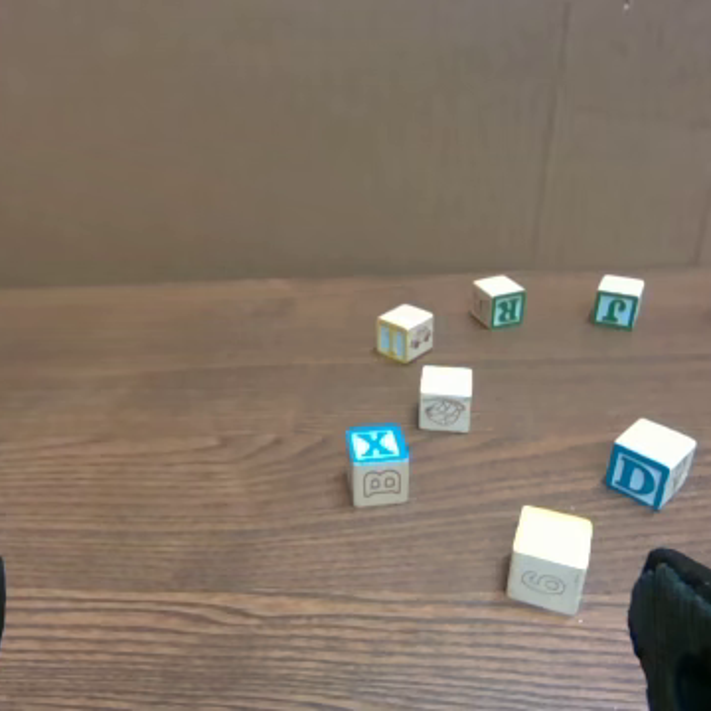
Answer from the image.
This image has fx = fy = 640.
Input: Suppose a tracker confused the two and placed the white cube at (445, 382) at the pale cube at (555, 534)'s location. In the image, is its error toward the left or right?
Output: right
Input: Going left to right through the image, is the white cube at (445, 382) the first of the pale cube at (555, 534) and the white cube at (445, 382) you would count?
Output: yes
